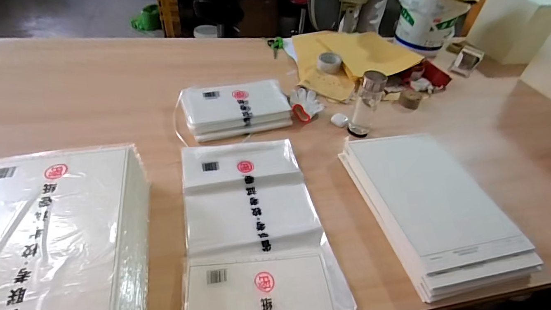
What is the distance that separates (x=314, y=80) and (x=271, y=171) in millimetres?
476

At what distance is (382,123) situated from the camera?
1091 mm

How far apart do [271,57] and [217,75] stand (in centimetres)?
23.7

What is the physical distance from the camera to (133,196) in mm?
586

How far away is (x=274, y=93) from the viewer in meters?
0.954

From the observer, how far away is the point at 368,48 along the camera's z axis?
48.07 inches

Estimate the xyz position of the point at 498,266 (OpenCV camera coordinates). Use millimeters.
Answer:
(436, 218, 595)

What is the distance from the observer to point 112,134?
107.6cm

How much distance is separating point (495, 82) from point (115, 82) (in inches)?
56.72

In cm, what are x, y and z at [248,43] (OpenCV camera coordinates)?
(-11.5, -47.9, 132.5)

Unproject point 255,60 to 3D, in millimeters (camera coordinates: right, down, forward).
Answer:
(-81, -377, 1232)

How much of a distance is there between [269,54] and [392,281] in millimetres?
959

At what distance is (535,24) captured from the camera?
1.170 m

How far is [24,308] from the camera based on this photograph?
1.315 feet

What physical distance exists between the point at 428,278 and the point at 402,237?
90 millimetres

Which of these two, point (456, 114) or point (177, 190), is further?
point (456, 114)

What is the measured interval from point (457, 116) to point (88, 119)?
1212mm

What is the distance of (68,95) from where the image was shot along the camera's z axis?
3.272 feet

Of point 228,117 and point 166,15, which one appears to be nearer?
point 228,117

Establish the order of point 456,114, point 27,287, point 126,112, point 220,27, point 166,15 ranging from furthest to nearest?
point 166,15 > point 220,27 > point 126,112 > point 456,114 > point 27,287

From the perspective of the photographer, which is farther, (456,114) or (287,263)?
(456,114)

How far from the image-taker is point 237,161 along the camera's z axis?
0.799 metres

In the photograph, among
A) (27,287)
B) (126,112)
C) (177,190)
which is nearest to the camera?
(27,287)
